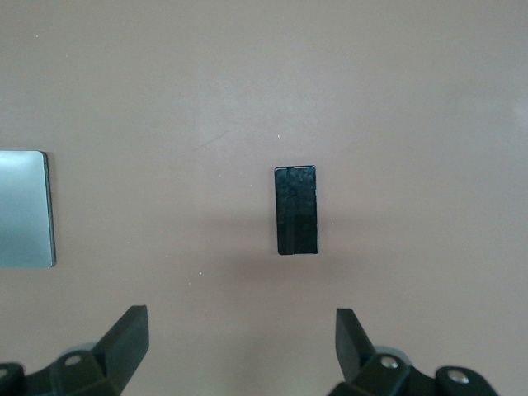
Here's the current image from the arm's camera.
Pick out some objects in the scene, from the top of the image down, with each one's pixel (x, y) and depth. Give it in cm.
- black rectangular block: [295, 186]; 55.7 cm
- silver laptop: [26, 240]; 57.5 cm

